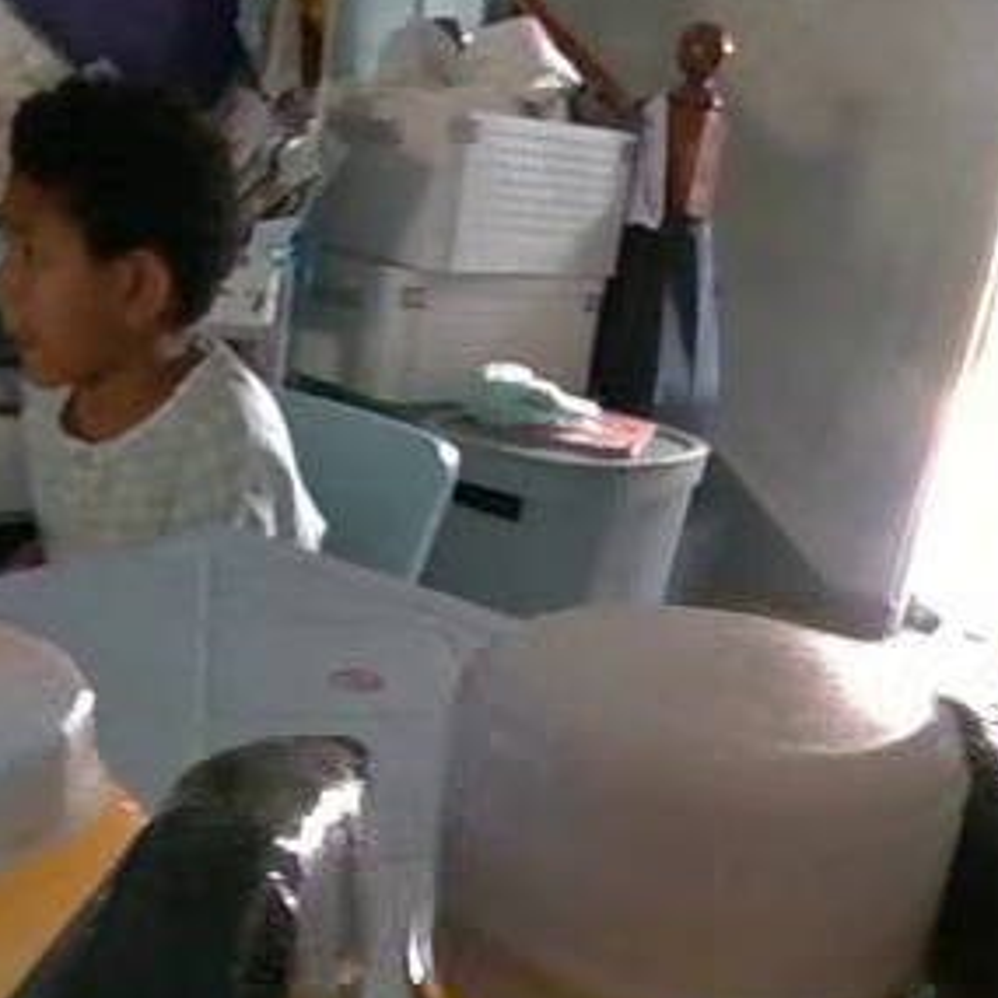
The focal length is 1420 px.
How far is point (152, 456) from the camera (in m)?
1.13
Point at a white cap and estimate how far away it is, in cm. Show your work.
Location: (705, 807)
Opposite edges: (442, 834), (944, 885)
Size in pixels = √((944 − 442)² + (885 − 834)²) = 505 px
Real size ≈ 2.8 cm
Distance from the camera = focal length × real size / size in pixels = 1420 × 2.8 / 505 = 7.9 cm
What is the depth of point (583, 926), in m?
0.07
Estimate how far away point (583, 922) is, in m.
0.07
